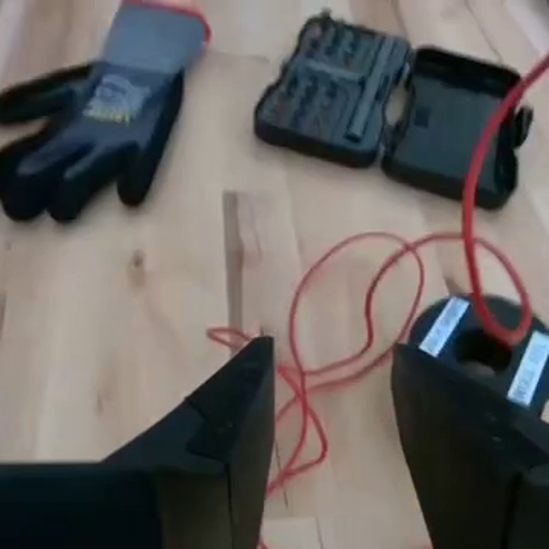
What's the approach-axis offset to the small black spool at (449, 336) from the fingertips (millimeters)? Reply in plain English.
Depth-wise, along the approach, the small black spool at (449, 336) lies in front of the fingers by 116 millimeters.
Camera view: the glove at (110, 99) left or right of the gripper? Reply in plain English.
With the gripper as reference, the glove at (110, 99) sits to the left.
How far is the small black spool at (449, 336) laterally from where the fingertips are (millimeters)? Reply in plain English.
The left/right gap between the gripper fingers and the small black spool at (449, 336) measures 65 millimeters to the right.
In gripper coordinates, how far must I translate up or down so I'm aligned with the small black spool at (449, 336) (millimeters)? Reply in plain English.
In gripper coordinates, the vertical correction needed to align with the small black spool at (449, 336) is 54 millimeters down.
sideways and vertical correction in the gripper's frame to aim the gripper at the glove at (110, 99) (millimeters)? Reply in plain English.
In the end effector's frame, pointing the fingers straight at the glove at (110, 99) calls for a shift of 135 millimeters to the left and 51 millimeters up.
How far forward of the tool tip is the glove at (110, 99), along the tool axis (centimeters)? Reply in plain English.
The forward offset of the glove at (110, 99) from the gripper's fingertips along the gripper's axis is 26.3 centimeters.
